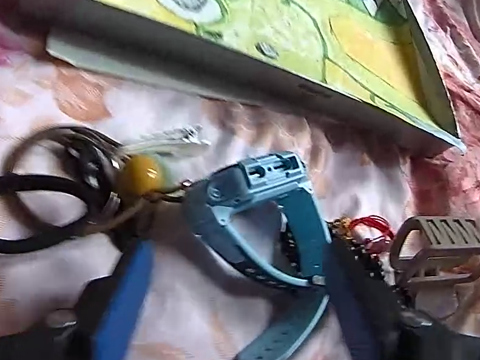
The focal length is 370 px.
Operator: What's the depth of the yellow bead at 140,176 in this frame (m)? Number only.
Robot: 0.147
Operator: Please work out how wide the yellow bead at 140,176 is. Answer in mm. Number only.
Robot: 19
